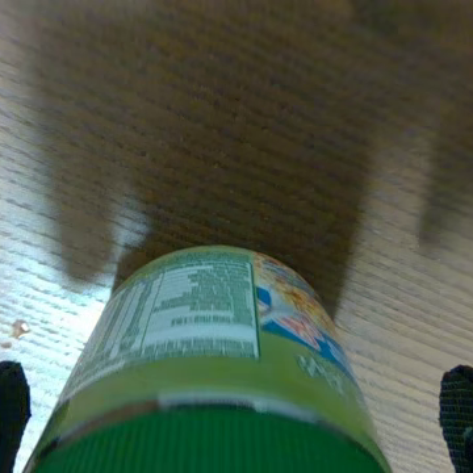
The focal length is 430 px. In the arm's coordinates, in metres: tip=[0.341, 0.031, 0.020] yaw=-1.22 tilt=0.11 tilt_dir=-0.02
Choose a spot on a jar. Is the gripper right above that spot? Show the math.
Jar: at (217, 355)
Where the gripper would land: (224, 311)
Error right in the image: about -0.002 m
Error up in the image: about 0.023 m (measured parallel to the ground, though from here the point appears below the landing spot)
Image right, in the arm's axes = (cos(yaw), sin(yaw)) = (cos(-1.22), sin(-1.22)) = (0.344, -0.939)
Image up, in the arm's axes = (-sin(yaw), cos(yaw)) = (0.939, 0.344)
Move = error right * image right + error up * image up = -0.002 * (0.344, -0.939) + 0.023 * (0.939, 0.344) = (0.021, 0.010) m
Goal = tip + move = (0.341, 0.031) + (0.021, 0.010) = (0.362, 0.041) m
Distance to move = sqrt(0.021^2 + 0.010^2) = 0.023 m
Lined up (within 0.02 m)? 0.023 >= 0.02, so no
